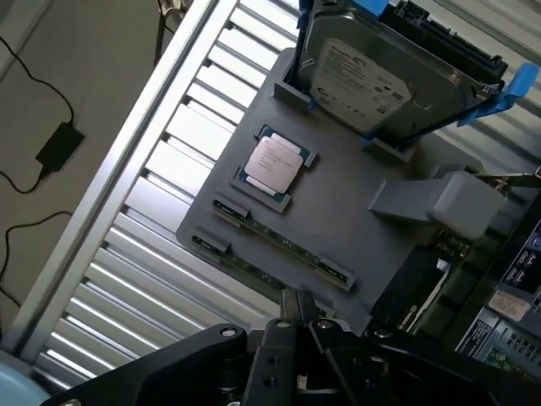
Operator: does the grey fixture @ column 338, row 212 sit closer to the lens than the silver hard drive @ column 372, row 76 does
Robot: No.
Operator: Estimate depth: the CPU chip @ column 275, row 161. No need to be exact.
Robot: 12 inches.
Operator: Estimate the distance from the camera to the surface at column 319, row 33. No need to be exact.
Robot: Maybe 7 inches.
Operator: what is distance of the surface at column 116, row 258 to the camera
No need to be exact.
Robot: About 13 inches from the camera.
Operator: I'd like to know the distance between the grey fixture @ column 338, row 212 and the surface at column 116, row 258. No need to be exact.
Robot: ~9 inches
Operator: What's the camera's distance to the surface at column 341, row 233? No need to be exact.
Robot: The depth is 12 inches.
